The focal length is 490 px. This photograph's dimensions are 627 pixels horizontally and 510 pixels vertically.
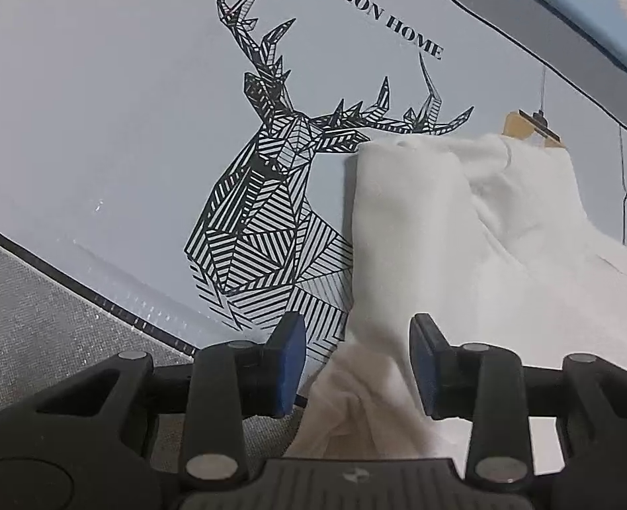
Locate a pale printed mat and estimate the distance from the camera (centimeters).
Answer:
(108, 93), 23.5 centimeters

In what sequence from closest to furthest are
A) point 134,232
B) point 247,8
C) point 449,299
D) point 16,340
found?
point 16,340
point 134,232
point 449,299
point 247,8

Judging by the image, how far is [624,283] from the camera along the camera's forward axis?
307 millimetres

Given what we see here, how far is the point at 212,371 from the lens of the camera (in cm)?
9.5

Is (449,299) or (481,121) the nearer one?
(449,299)

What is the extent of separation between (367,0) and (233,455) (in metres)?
0.329

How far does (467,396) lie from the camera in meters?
0.101

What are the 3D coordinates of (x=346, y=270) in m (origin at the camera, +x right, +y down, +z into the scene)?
(0.016, 0.008, 0.245)

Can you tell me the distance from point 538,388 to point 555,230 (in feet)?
0.703

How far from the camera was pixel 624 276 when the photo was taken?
309 millimetres

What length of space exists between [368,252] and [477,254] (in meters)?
0.065

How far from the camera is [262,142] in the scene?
0.832 ft

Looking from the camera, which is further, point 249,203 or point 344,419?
point 249,203

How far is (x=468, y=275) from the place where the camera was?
0.840 feet

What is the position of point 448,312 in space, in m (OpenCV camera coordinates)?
(0.068, 0.030, 0.243)

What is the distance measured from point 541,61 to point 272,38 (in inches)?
9.28

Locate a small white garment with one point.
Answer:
(539, 265)

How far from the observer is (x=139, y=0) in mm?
258

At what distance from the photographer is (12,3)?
23.1 centimetres
